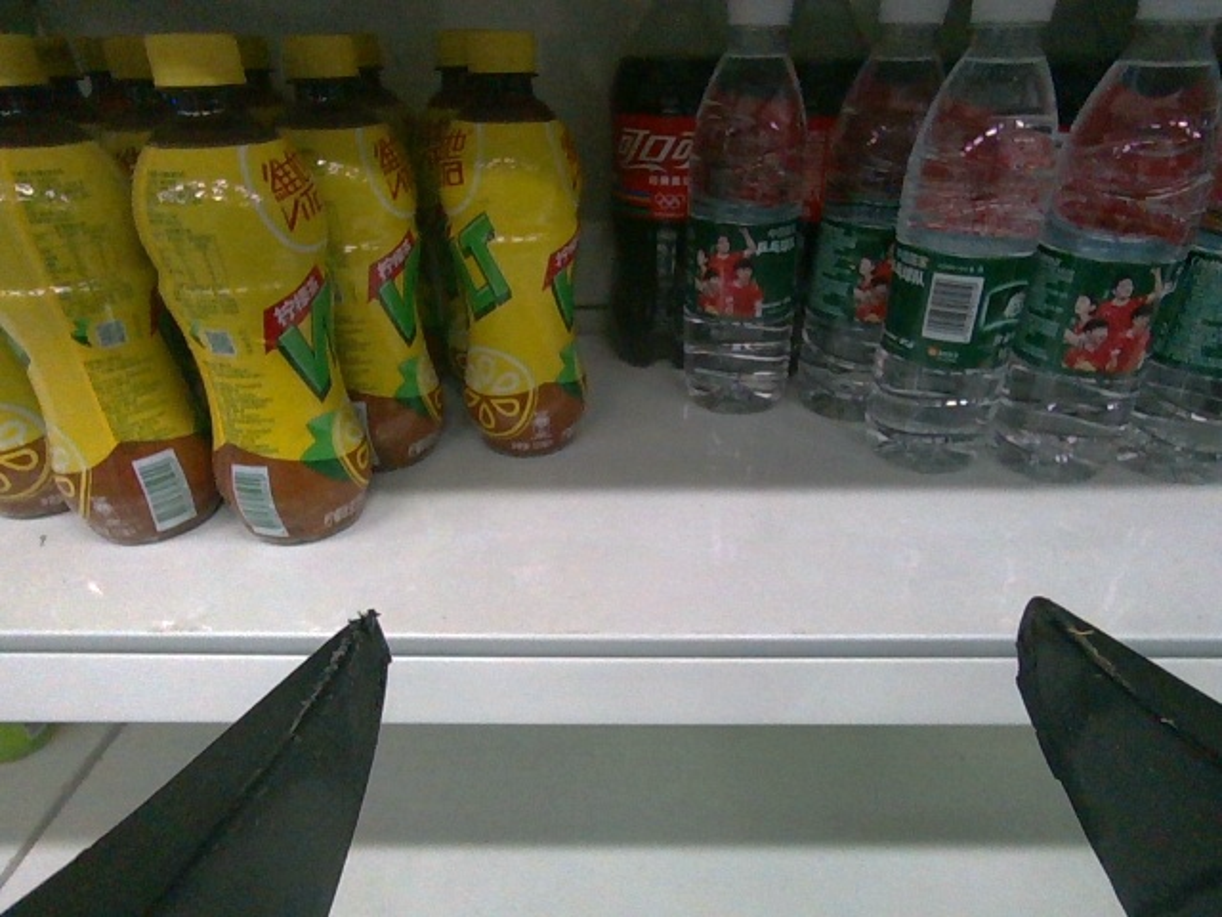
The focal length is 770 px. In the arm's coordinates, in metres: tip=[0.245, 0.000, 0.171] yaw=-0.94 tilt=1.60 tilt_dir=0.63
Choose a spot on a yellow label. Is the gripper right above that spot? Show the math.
Yellow label: at (231, 220)
Where the gripper would land: below the picture
Offset right in the picture ≈ -0.150 m
Offset up in the picture ≈ 0.209 m
Picture right, in the arm's axes = (cos(yaw), sin(yaw)) = (cos(-0.94), sin(-0.94)) = (0.590, -0.808)
Picture up, in the arm's axes = (-sin(yaw), cos(yaw)) = (0.808, 0.590)
Move = offset right · picture right + offset up · picture up = -0.150 · (0.590, -0.808) + 0.209 · (0.808, 0.590) = (0.080, 0.245) m
New position = tip + move = (0.245, 0.000) + (0.080, 0.245) = (0.325, 0.245) m
Distance to move = √(0.080² + 0.245²) = 0.258 m
Lined up (within 0.02 m)? 0.258 ≥ 0.02, so no
